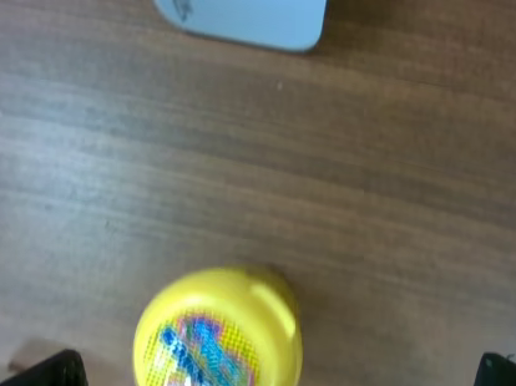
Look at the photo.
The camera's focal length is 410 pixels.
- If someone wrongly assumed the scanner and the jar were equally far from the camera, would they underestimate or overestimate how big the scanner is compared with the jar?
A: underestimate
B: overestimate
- A
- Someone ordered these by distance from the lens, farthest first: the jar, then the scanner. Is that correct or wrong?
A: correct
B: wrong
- B
